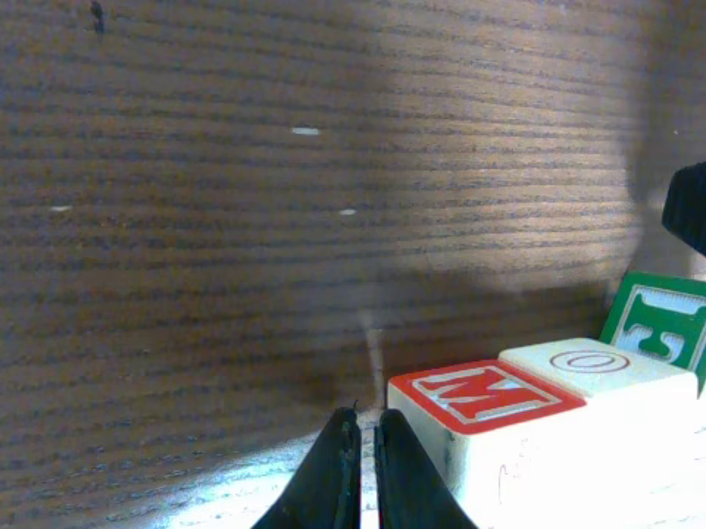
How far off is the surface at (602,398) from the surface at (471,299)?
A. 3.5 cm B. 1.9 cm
A
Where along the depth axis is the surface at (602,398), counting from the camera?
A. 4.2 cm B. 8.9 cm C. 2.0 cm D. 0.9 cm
B
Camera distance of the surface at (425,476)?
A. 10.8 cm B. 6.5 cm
B
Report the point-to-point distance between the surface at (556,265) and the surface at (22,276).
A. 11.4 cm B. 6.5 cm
A
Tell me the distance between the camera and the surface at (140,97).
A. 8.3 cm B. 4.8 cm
A
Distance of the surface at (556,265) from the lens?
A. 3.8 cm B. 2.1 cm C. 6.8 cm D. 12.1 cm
D
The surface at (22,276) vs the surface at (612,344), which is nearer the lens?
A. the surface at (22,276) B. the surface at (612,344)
A
